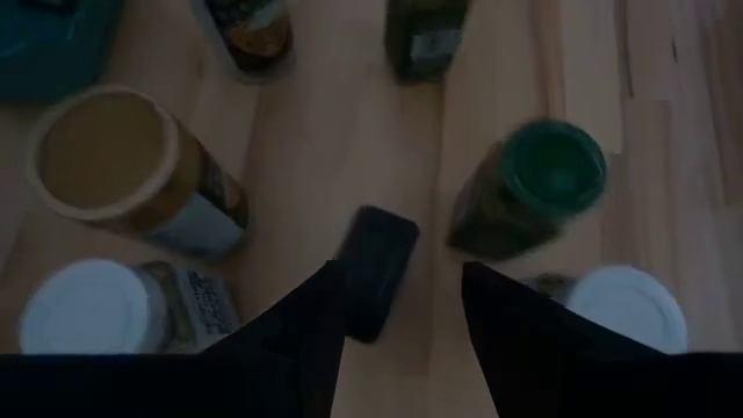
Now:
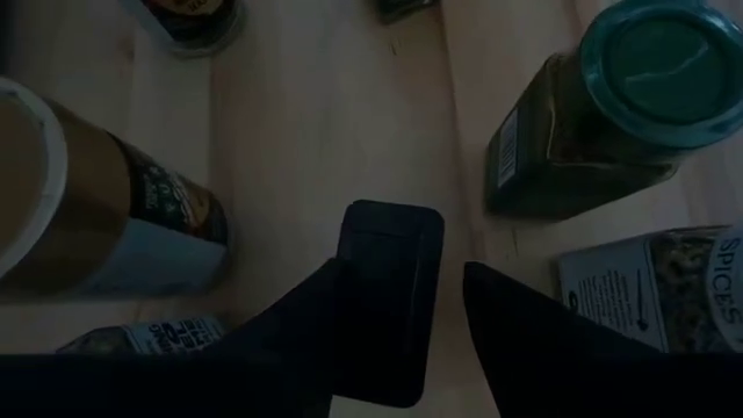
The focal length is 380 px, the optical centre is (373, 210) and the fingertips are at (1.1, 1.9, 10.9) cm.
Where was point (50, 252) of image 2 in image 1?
[154, 204]
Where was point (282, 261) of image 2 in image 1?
[283, 250]
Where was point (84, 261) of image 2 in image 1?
[165, 214]
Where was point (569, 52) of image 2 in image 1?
[502, 145]
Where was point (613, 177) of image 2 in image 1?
[524, 232]
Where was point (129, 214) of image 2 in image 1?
[196, 190]
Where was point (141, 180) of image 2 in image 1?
[207, 169]
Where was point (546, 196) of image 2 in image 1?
[486, 239]
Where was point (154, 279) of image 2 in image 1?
[195, 239]
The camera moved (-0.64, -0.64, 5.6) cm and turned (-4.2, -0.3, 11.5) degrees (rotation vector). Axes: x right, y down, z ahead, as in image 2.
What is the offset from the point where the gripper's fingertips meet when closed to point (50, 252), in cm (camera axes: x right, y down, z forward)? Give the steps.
In image 1: (154, 204)
Lens distortion: small
Without the rotation = (154, 204) rotated by (4.2, 0.3, -11.5) degrees = (157, 220)
Disparity in x = 157 - 50 = 107 px
Pixels from centre = 157 - 373 = -216 px
Depth = (focal length × move right - pixels from centre × move ahead) / disparity = (380 × (-0.64) - (-216) × 5.6) / 107 = (-243.2 - (-1209.6)) / 107 = 966.4 / 107 = 9.0 cm
Right of the camera = (x - centre x) × depth / focal length = (50 - 373) × 9.0 / 380 = -7.7 cm
Down from the camera = (y - centre y) × depth / focal length = (252 - 210) × 9.0 / 380 = 1.0 cm
From the fingertips = (right, down, depth) - fingertips = (-7.7, 1.0, 9.0) - (1.1, 1.9, 10.9) = (-8.8, -0.9, -1.9) cm
Is that point where the fingertips would close? no
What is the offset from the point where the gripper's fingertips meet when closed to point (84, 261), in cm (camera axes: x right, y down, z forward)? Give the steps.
In image 1: (165, 214)
Lens distortion: small
Without the rotation = (165, 214) rotated by (4.2, 0.3, -11.5) degrees = (170, 227)
Disparity in x = 170 - 84 = 86 px
Pixels from centre = 170 - 373 = -203 px
Depth = (focal length × move right - pixels from centre × move ahead) / disparity = (380 × (-0.64) - (-203) × 5.6) / 86 = (-243.2 - (-1136.8)) / 86 = 893.6 / 86 = 10.4 cm
Right of the camera = (x - centre x) × depth / focal length = (84 - 373) × 10.4 / 380 = -7.9 cm
Down from the camera = (y - centre y) × depth / focal length = (261 - 210) × 10.4 / 380 = 1.4 cm
From the fingertips = (right, down, depth) - fingertips = (-7.9, 1.4, 10.4) - (1.1, 1.9, 10.9) = (-9.0, -0.5, -0.5) cm
Is that point where the fingertips would close? no
